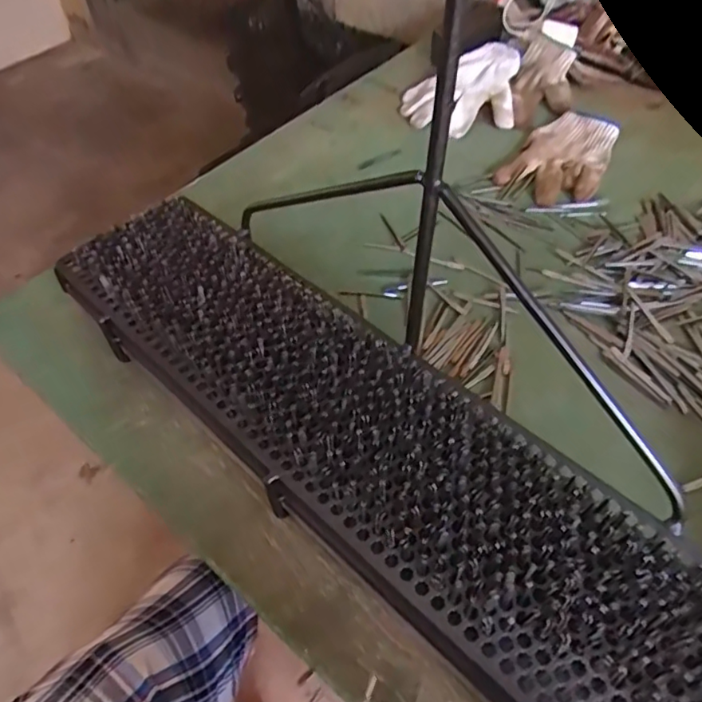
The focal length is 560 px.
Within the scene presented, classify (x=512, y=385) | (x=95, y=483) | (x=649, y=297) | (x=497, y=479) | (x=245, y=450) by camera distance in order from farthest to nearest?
(x=95, y=483), (x=649, y=297), (x=512, y=385), (x=245, y=450), (x=497, y=479)

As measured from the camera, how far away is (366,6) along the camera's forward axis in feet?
4.25

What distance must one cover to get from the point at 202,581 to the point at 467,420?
0.35 m

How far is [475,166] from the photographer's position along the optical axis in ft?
2.43

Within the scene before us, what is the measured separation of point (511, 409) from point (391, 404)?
0.14m

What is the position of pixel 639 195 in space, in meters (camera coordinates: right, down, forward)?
(0.340, -0.184, 0.664)

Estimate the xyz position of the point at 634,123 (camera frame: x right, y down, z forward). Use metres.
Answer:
(0.388, -0.311, 0.770)

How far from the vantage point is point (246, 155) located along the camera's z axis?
74.0cm

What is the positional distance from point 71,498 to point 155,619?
27.82 inches

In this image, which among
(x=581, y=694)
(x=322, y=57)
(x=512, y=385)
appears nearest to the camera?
(x=581, y=694)

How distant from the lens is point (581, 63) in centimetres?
84.2

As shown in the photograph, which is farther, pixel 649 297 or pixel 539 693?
pixel 649 297

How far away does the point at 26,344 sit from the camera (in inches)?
20.98

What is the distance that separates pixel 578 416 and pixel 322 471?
0.762 ft

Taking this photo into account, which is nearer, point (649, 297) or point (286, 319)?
point (286, 319)

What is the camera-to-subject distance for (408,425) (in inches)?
15.28

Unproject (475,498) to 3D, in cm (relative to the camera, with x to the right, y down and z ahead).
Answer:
(7.8, 9.3, 35.4)

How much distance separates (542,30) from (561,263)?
449 mm

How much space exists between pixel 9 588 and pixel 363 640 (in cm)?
90.9

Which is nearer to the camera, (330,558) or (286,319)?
(330,558)

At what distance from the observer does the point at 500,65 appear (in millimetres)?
779

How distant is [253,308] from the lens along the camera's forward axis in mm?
458

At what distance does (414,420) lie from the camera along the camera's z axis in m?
0.39
